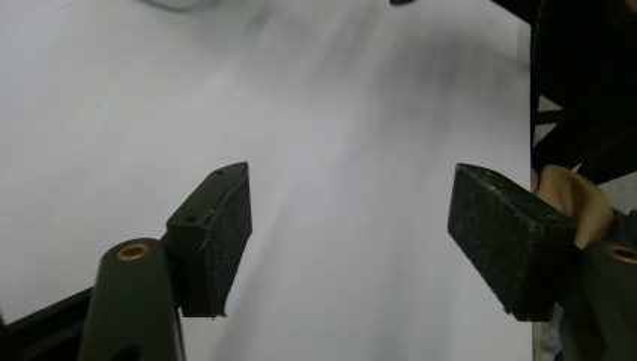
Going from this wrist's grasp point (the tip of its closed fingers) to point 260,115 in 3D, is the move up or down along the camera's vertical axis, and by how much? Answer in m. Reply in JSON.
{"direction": "up", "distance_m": 0.044}

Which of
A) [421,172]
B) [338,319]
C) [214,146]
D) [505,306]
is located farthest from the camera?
[421,172]

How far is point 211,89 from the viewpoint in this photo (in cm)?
20.5

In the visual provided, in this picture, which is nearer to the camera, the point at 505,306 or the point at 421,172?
the point at 505,306

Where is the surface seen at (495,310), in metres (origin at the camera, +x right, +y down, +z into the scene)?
(0.109, 0.080, 0.200)

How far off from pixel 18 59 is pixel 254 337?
19.4cm

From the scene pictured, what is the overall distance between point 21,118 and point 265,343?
0.165 metres

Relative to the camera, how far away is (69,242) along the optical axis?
146 millimetres

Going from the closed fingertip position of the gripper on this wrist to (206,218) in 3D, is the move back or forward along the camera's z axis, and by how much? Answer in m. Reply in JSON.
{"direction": "back", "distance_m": 0.040}

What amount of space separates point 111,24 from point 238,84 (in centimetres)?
8.6

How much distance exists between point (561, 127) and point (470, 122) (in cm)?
23.8

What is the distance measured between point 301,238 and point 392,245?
0.057 m

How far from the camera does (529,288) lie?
0.074 m

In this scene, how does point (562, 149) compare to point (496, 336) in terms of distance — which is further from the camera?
point (562, 149)

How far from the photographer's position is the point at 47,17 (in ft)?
0.631

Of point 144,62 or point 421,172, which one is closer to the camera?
point 144,62

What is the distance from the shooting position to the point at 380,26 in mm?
286

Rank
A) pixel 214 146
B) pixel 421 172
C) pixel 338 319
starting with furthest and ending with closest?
pixel 421 172 > pixel 214 146 > pixel 338 319

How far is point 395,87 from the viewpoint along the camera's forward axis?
259 millimetres

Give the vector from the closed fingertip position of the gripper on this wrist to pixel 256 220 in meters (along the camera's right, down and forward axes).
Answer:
(-0.044, 0.020, 0.066)

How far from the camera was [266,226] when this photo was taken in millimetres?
178

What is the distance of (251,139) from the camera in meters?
0.198

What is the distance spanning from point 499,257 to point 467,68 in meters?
0.267

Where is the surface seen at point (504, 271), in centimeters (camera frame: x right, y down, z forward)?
(4.6, 2.2, 8.0)

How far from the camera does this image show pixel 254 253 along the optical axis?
6.67 inches

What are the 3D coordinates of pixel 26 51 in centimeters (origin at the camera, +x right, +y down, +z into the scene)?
(-16.1, -7.1, 17.9)

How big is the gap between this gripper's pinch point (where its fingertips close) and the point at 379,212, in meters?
0.098
